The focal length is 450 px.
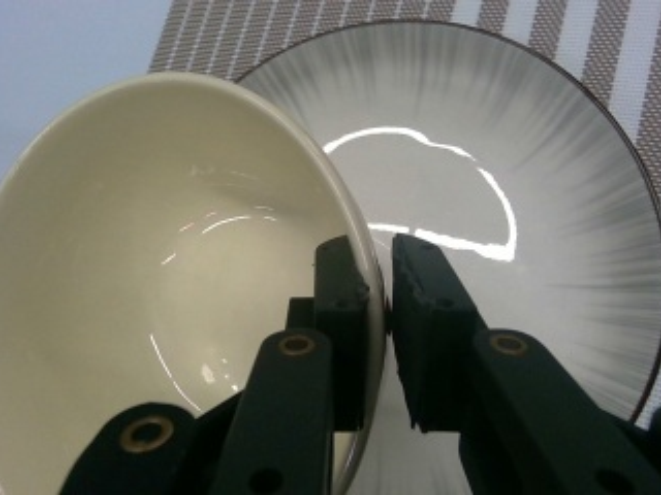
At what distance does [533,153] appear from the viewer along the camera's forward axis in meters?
0.160

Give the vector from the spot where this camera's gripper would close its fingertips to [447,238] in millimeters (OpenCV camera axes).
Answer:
(35, -10, 58)

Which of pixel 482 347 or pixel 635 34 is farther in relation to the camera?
pixel 635 34

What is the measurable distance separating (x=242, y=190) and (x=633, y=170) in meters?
0.123

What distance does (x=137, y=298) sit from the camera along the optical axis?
0.166m

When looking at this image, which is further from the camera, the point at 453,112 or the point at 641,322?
the point at 453,112

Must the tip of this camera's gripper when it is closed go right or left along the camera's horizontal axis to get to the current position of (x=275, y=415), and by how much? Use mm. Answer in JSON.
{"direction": "left", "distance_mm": 16}

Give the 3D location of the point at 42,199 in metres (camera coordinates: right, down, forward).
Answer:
(-0.079, -0.013, 0.123)

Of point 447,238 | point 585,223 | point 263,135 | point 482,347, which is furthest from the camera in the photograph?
point 447,238

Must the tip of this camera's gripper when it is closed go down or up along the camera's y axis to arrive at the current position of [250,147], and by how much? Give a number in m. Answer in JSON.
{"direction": "up", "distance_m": 0.033}

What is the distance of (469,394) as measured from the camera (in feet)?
0.237

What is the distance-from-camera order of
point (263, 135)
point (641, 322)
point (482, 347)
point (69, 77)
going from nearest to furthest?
1. point (482, 347)
2. point (263, 135)
3. point (641, 322)
4. point (69, 77)

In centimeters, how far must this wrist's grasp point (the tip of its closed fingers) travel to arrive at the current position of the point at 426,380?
4.1

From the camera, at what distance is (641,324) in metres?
0.129

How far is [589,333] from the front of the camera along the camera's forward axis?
5.65 inches

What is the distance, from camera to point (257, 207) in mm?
162

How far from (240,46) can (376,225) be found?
0.398 ft

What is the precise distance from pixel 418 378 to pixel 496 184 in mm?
111

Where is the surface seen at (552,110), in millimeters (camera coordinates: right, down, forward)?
(75, -47, 151)

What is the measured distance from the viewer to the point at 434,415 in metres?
0.077

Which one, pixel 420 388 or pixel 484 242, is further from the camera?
pixel 484 242

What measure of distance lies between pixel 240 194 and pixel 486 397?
0.116 m

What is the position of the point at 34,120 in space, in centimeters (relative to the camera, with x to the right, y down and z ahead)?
(-17.1, -7.3, 25.7)

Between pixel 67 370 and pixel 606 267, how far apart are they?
0.575 feet

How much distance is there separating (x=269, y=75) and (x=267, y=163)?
0.228 feet

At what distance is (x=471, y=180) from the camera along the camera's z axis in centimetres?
17.1

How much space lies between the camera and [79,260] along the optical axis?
14.7cm
